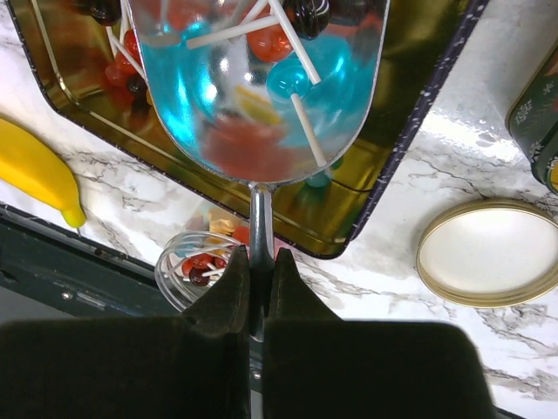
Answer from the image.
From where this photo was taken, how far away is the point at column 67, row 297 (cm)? That's 39.7 cm.
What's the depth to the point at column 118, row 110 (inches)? Close to 7.0 in.
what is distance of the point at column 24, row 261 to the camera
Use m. Depth: 0.381 m.
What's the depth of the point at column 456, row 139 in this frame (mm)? I'd say 184 mm.
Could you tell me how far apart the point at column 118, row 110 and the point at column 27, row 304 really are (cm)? I'd say 40.6 cm.
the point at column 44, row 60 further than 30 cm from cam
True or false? false
